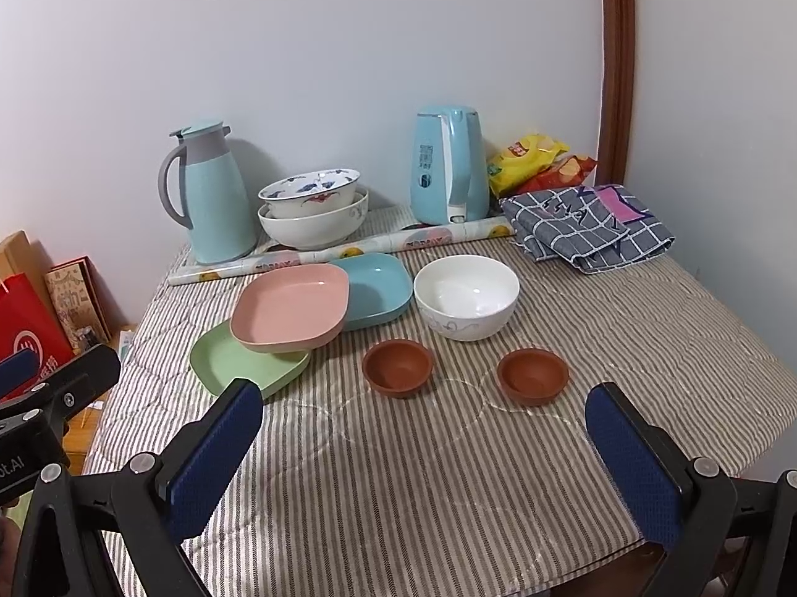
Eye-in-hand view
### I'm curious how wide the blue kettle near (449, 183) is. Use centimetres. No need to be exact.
13 cm

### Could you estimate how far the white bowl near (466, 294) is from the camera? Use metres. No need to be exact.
0.48 m

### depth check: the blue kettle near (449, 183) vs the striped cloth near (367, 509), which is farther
the blue kettle

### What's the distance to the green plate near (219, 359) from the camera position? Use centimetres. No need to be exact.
42 cm

